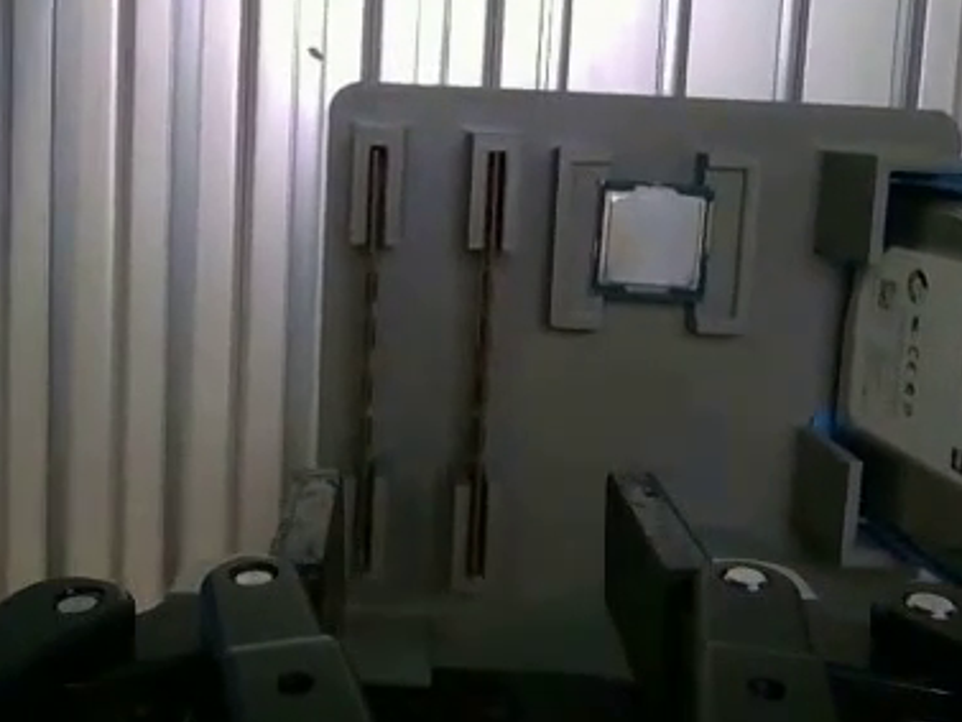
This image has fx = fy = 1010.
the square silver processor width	3.4 centimetres
